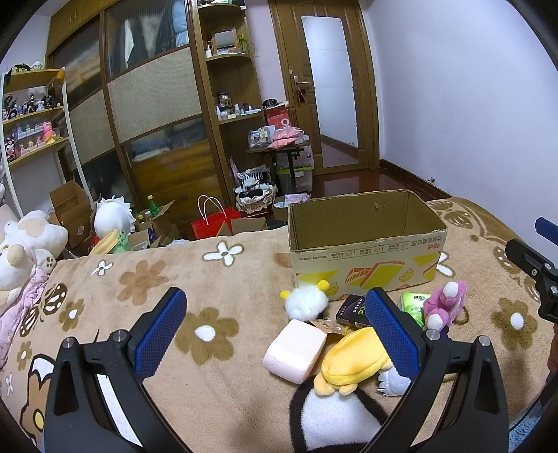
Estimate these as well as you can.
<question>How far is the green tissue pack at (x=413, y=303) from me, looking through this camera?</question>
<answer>9.2 inches</answer>
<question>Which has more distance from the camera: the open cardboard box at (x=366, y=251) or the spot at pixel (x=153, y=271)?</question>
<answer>the spot at pixel (x=153, y=271)</answer>
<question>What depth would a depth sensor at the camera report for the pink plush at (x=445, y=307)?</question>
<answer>7.0 inches</answer>
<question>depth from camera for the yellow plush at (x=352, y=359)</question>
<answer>7.3 inches</answer>
